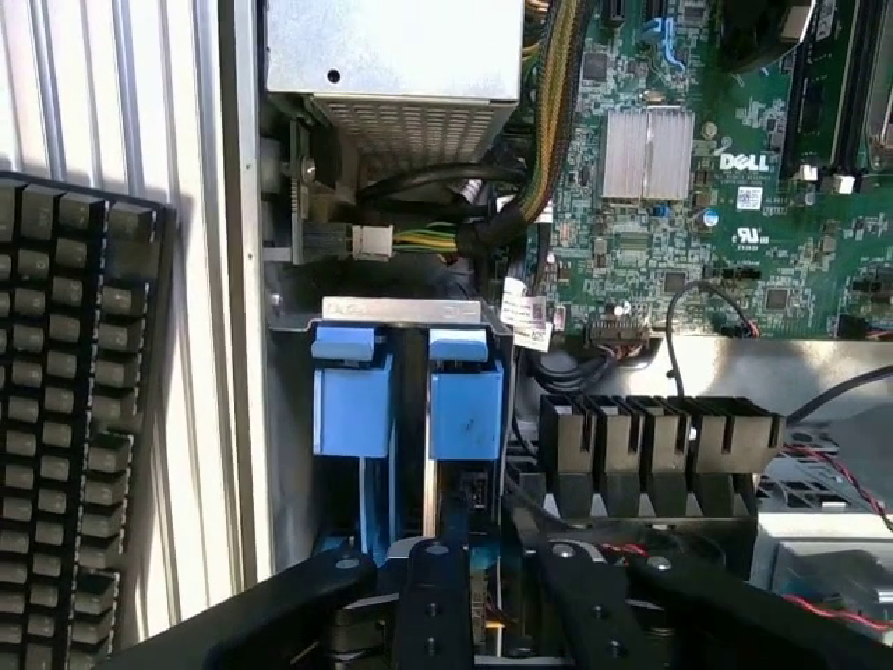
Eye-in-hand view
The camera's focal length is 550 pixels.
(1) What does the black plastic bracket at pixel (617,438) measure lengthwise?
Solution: 0.053 m, roughly.
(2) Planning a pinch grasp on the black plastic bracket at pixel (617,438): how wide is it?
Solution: About 0.019 m.
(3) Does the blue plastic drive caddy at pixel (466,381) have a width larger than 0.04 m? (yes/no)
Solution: No.
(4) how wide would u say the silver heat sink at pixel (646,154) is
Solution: Somewhere near 0.044 m.
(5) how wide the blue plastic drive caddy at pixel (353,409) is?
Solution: Just about 0.021 m.
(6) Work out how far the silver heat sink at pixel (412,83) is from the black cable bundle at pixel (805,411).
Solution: Just about 0.264 m.
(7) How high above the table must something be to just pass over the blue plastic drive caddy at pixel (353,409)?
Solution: It reaches 0.162 m.
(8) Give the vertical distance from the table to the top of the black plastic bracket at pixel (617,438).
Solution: Its top is 0.097 m up.
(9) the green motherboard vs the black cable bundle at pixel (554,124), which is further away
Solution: The green motherboard is further away.
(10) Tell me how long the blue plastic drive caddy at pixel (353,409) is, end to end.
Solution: around 0.038 m
